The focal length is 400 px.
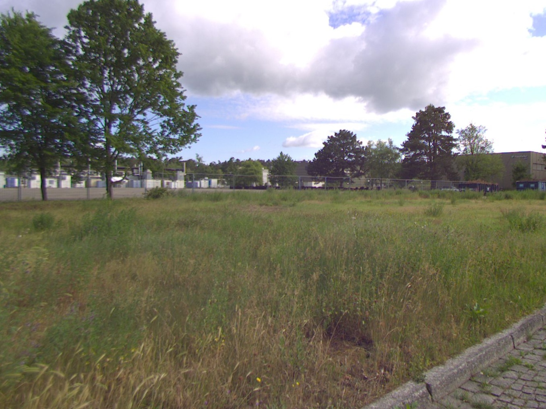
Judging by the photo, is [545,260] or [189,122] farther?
[189,122]

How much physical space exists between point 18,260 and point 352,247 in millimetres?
4726

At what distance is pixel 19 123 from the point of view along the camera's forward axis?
2212 centimetres

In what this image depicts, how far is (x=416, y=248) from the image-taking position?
6.19m

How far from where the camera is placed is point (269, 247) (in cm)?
687

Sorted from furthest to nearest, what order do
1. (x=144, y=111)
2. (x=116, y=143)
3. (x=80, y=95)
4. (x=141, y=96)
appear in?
(x=144, y=111) > (x=141, y=96) > (x=80, y=95) > (x=116, y=143)

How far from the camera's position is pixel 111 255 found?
663 centimetres

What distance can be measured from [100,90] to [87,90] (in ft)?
2.08

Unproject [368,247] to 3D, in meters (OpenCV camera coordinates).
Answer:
(1.58, 0.68, 6.46)

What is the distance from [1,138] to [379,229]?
20.3 metres

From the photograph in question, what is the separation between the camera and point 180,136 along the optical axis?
25.8 metres

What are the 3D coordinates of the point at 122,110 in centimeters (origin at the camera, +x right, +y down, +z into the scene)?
(-876, -534, 2423)

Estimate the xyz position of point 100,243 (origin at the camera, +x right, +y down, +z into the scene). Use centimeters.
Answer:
(-286, 63, 707)

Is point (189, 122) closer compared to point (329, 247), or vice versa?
point (329, 247)

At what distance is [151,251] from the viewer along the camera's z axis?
20.1 feet

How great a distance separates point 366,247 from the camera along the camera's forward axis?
21.2 feet

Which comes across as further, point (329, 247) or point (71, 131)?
point (71, 131)

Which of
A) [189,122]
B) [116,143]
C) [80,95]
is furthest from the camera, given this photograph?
[189,122]

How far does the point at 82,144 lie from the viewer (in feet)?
75.4

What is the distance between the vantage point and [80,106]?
81.8ft

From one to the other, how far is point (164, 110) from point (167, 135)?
3.26 m

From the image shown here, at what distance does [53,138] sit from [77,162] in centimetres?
177

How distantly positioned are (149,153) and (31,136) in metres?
5.51
